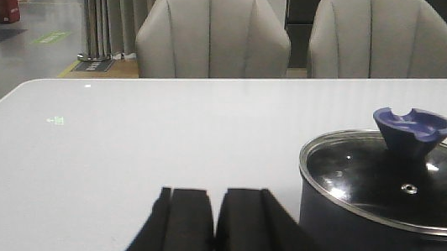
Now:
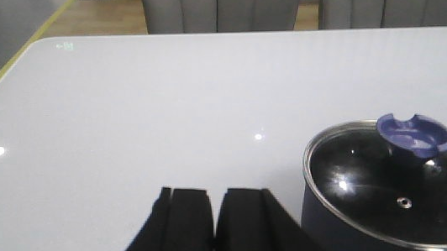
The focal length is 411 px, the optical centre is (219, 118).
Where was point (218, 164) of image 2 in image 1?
[209, 183]
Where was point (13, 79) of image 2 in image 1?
[1, 110]
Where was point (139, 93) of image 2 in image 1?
[129, 124]
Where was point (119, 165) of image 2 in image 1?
[104, 184]
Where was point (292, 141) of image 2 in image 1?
[286, 165]
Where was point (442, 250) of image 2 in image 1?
out of view
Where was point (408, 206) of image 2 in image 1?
[414, 191]
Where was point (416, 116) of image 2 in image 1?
[413, 109]
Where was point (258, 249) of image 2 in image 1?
on the gripper
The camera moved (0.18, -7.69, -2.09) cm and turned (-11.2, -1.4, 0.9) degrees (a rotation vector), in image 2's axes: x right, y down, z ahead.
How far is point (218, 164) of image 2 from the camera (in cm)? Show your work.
Match in image 1: (209, 183)
Lens distortion: small
Without the rotation = (209, 183) rotated by (11.2, 1.4, -0.9) degrees = (220, 102)
Parallax in y = 102 − 164 = -62 px
Pixels from centre = 102 − 118 = -16 px
Depth = (focal length × move down − pixels from centre × move ahead) ÷ parallax = (411 × (-7.69) − (-16) × (-2.09)) ÷ (-62) = (-3160.59 − 33.44) ÷ (-62) = -3194.03 ÷ (-62) = 51.5 cm
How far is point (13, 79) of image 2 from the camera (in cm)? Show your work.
Match in image 1: (1, 110)
Lens distortion: small
Without the rotation = (1, 110) rotated by (11.2, 1.4, -0.9) degrees = (8, 32)
Parallax in y = 32 − 79 = -47 px
Pixels from centre = 32 − 118 = -86 px
Depth = (focal length × move down − pixels from centre × move ahead) ÷ parallax = (411 × (-7.69) − (-86) × (-2.09)) ÷ (-47) = (-3160.59 − 179.74) ÷ (-47) = -3340.33 ÷ (-47) = 71.1 cm
